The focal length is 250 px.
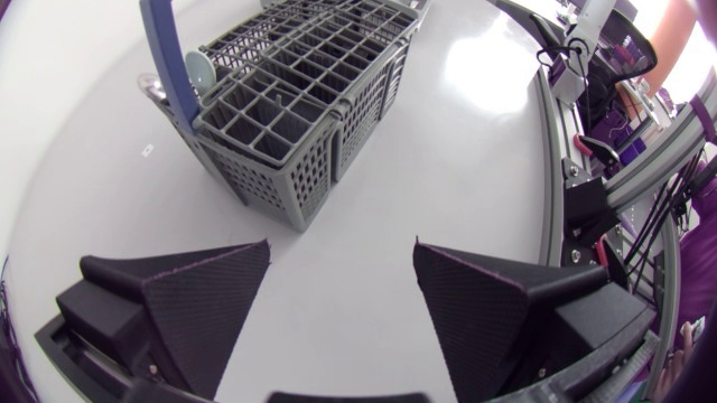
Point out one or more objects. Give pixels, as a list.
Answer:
- basket [294,106]

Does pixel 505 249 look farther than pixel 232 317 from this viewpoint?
Yes

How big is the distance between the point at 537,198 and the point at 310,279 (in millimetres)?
292

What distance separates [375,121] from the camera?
27.6 centimetres

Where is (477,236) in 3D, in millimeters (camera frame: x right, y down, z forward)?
(136, 57, 238)

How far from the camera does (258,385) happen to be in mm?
160

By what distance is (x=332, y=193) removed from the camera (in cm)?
25.2

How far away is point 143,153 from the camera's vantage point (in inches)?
10.23

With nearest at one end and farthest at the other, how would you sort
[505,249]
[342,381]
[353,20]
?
[342,381] → [353,20] → [505,249]

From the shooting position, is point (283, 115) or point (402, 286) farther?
point (402, 286)

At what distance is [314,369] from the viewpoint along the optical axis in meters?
0.17

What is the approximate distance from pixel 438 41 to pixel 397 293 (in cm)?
43.8

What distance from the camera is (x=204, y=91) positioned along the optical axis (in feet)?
0.49

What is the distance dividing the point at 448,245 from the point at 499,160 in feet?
0.47

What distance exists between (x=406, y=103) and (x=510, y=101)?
201 mm

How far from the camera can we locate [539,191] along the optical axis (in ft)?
0.89

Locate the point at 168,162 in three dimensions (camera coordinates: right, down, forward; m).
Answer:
(-0.221, -0.024, 0.256)

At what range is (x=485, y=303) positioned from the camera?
0.166 feet
